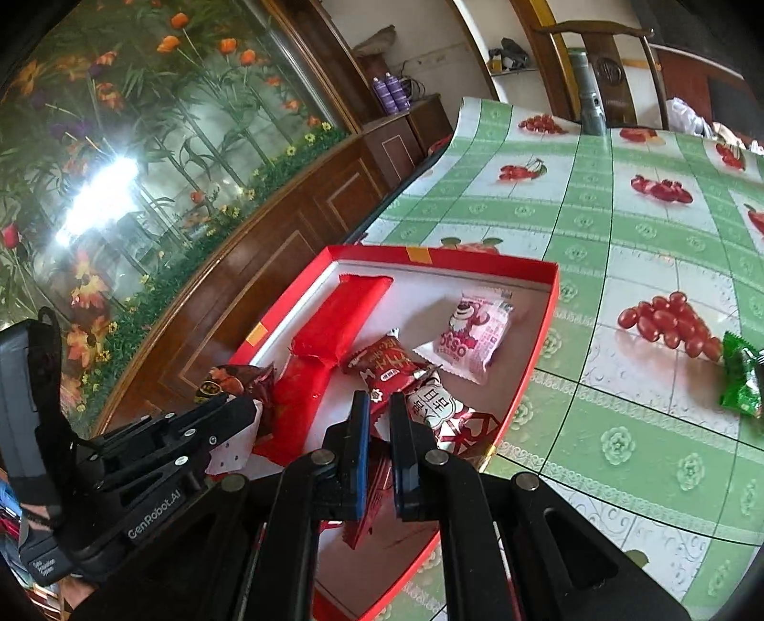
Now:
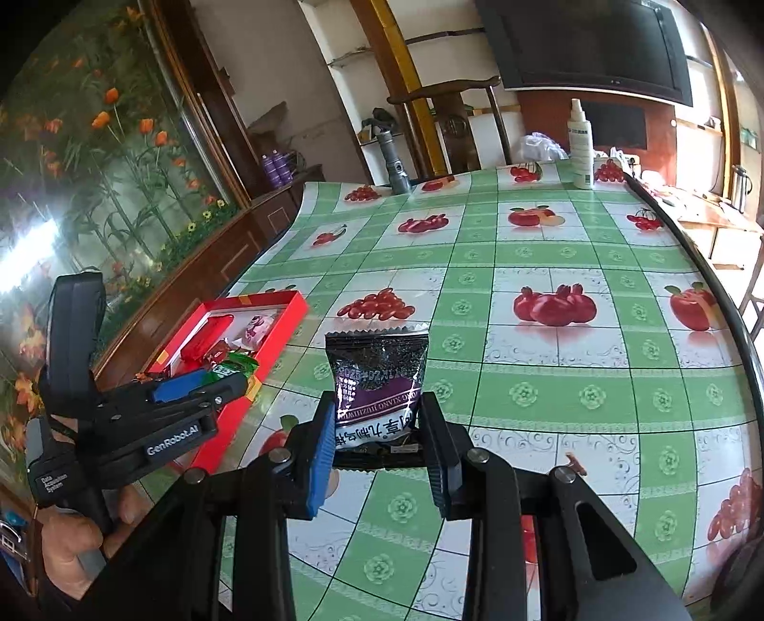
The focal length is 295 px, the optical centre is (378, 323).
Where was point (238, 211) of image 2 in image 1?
[348, 136]
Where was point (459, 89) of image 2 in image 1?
[613, 31]
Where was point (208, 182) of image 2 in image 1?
[309, 103]
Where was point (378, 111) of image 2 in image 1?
[508, 42]
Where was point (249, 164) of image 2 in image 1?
[357, 87]
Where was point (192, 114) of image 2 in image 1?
[284, 34]
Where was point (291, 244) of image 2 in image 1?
[457, 173]
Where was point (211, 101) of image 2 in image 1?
[306, 22]
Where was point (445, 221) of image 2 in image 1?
[688, 195]
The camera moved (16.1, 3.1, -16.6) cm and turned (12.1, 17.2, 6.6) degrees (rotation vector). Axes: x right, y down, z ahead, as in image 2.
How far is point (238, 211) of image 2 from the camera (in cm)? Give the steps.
Same point in image 1: (348, 136)
Lens distortion: too large to triangulate
Depth ≈ 134.2 cm
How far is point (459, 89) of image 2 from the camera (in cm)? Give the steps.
Same point in image 1: (613, 31)
Lens distortion: too large to triangulate
Depth ≈ 81.7 cm
